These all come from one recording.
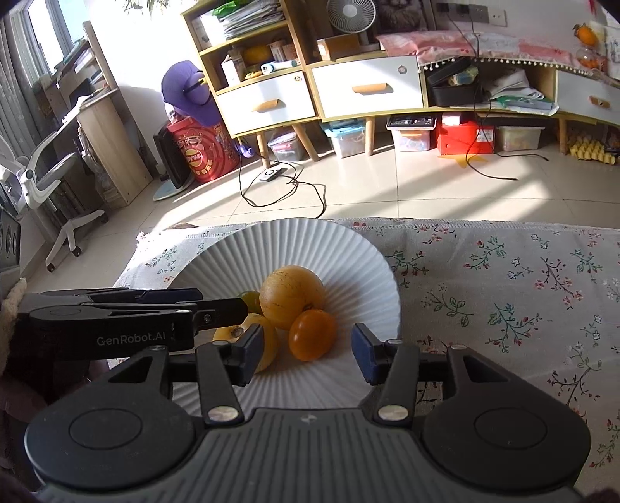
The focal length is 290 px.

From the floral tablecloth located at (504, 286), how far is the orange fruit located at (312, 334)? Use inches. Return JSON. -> {"answer_in": 6.5}
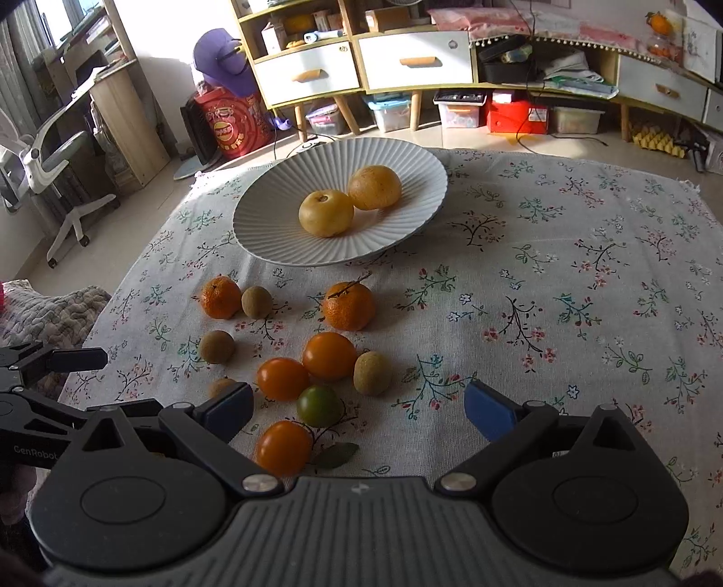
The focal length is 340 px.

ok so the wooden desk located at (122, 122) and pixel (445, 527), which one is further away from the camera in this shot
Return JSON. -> {"answer": "wooden desk located at (122, 122)"}
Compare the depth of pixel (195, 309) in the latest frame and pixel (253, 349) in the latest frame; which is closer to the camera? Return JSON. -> {"answer": "pixel (253, 349) in the latest frame"}
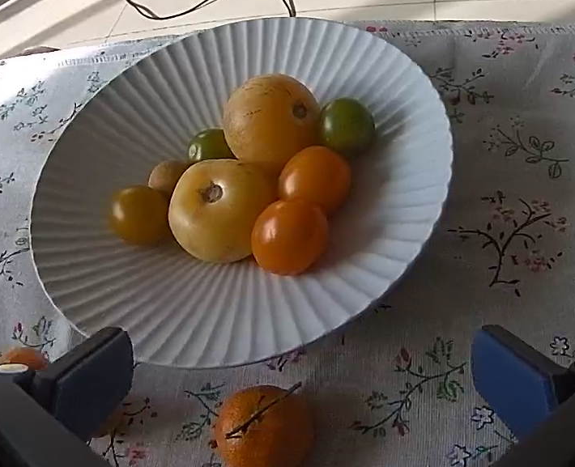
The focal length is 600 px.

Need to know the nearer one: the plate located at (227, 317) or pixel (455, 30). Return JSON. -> {"answer": "plate located at (227, 317)"}
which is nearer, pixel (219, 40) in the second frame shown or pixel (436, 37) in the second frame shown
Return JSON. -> {"answer": "pixel (436, 37) in the second frame shown"}
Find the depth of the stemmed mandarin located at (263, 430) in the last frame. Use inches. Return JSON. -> {"answer_in": 8.4}
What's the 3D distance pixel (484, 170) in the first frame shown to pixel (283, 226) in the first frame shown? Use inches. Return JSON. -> {"answer_in": 34.4}
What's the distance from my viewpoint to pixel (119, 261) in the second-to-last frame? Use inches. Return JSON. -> {"answer_in": 42.0}
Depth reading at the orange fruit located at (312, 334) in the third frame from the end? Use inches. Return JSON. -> {"answer_in": 7.3}
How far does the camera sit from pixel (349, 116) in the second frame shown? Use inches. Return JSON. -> {"answer_in": 43.9}
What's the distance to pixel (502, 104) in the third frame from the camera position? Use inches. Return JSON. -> {"answer_in": 11.9}
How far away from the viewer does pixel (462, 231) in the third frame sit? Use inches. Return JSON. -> {"answer_in": 10.4}
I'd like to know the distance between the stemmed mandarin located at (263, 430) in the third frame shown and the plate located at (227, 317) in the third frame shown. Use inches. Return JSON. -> {"answer_in": 2.1}
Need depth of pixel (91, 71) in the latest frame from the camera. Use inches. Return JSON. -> {"answer_in": 15.9}
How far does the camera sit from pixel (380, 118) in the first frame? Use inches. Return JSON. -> {"answer_in": 38.0}
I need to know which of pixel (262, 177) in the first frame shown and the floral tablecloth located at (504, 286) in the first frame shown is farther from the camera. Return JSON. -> {"answer": "pixel (262, 177) in the first frame shown"}
